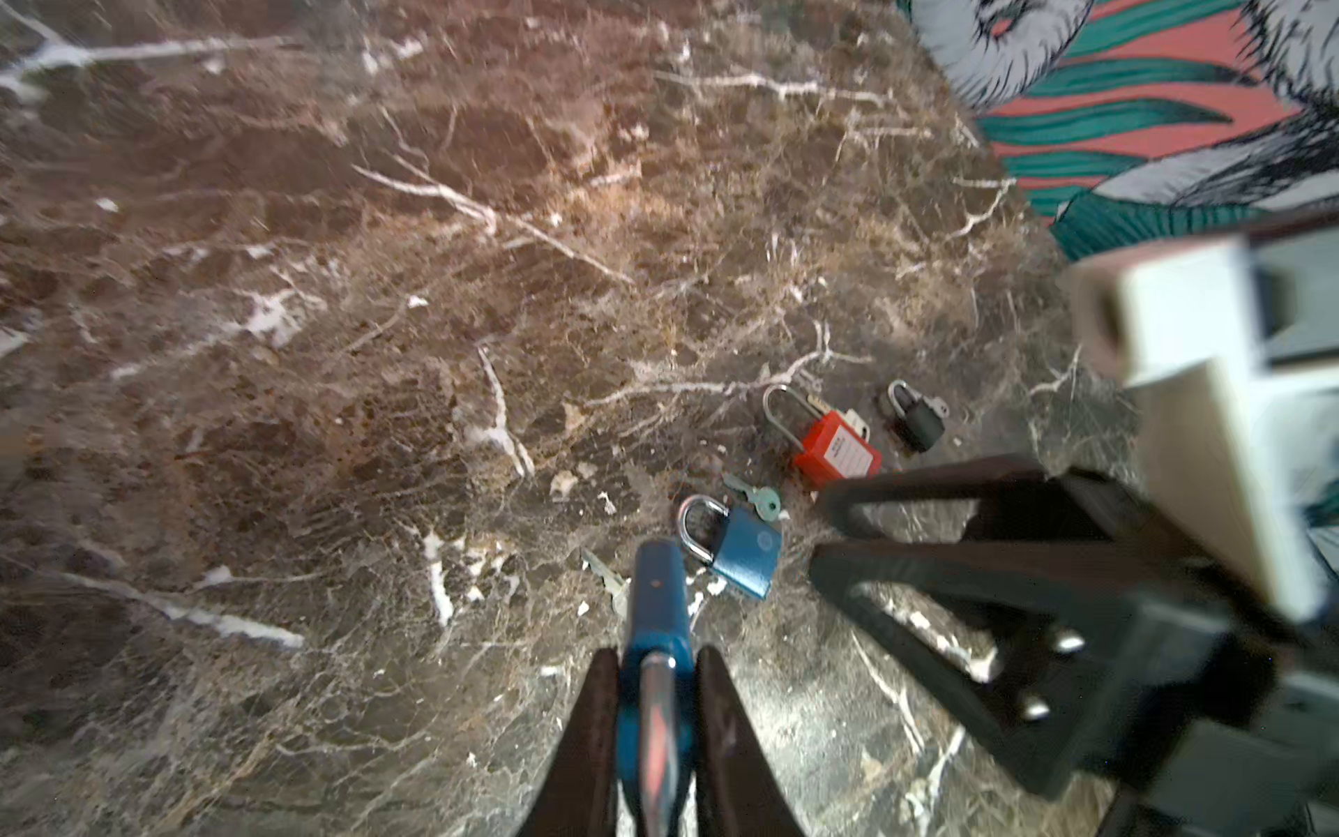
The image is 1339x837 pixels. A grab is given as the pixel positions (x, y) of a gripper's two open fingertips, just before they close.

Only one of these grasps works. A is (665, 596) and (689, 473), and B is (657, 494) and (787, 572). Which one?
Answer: B

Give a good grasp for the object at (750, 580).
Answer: [[702, 594], [740, 492]]

